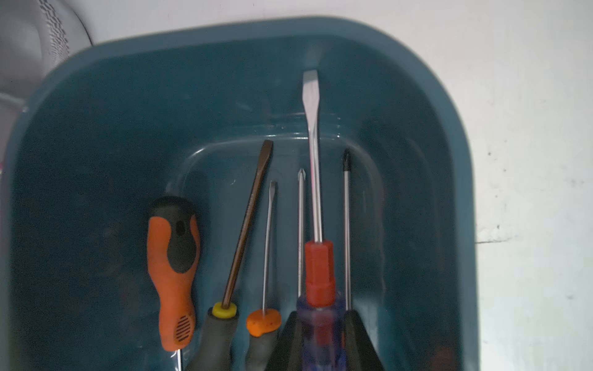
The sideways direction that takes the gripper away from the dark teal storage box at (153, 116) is right.
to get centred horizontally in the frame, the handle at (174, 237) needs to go right.
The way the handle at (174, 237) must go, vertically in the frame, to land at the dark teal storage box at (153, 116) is up.
